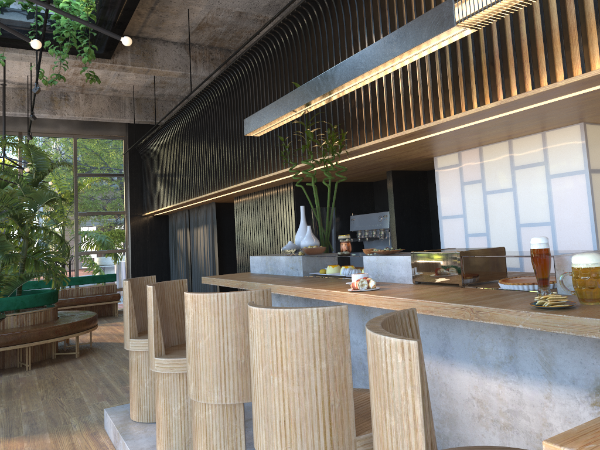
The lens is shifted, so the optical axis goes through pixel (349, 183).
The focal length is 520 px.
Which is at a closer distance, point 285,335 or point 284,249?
point 285,335

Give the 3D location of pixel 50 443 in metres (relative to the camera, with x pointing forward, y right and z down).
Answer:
(3.70, -2.13, 1.85)

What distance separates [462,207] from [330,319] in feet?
10.8

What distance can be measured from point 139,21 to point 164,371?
5.72 meters

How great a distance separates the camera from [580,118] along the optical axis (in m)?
3.57

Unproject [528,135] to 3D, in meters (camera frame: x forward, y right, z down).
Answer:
(4.13, 1.42, -0.38)

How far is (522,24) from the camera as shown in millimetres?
2997

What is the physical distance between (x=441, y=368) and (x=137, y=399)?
2231 millimetres

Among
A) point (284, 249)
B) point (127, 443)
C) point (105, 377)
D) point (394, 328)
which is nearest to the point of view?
point (394, 328)

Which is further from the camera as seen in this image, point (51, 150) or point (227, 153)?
point (51, 150)

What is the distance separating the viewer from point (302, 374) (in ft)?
5.31

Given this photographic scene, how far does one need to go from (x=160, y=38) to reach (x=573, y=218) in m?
6.50

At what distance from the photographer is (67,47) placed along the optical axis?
6360mm

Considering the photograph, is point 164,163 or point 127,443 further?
point 164,163

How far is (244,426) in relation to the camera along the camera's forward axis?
2.29 m

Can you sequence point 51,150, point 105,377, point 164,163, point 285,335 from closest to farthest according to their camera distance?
point 285,335 < point 105,377 < point 164,163 < point 51,150

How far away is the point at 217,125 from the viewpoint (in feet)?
23.7

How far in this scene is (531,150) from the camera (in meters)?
4.10

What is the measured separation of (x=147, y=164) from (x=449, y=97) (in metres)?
9.01

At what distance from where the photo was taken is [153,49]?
307 inches

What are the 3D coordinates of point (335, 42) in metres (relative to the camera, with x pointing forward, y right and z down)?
(4.63, -0.13, -1.25)

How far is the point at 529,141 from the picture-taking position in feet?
13.5

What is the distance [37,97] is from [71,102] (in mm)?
581
